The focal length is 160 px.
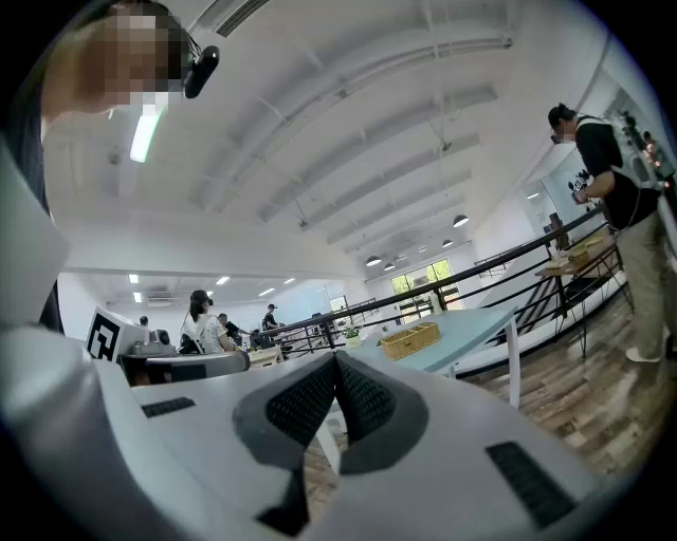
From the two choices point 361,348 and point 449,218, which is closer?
point 361,348

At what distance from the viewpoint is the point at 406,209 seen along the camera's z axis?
493.5cm

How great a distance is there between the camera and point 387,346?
2.341 ft

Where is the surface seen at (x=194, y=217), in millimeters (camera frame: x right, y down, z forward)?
(-2451, -963, 2141)

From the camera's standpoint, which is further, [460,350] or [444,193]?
[444,193]

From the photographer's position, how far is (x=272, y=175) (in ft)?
8.44

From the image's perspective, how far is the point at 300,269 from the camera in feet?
13.70

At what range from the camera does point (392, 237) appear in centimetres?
628.7

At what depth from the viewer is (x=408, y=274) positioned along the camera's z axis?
605.9 cm

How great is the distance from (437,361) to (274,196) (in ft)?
12.02

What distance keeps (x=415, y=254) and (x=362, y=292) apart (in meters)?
2.73

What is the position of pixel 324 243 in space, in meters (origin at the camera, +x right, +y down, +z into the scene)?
(-0.435, -1.041, 5.606)

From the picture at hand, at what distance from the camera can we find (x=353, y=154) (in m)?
2.50

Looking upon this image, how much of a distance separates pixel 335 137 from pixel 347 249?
4.57m

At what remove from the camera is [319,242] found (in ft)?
17.78

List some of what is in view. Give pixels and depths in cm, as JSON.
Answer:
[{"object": "box", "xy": [409, 340], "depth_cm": 70.2}]

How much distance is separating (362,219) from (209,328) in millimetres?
5076

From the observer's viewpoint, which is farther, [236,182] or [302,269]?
[302,269]
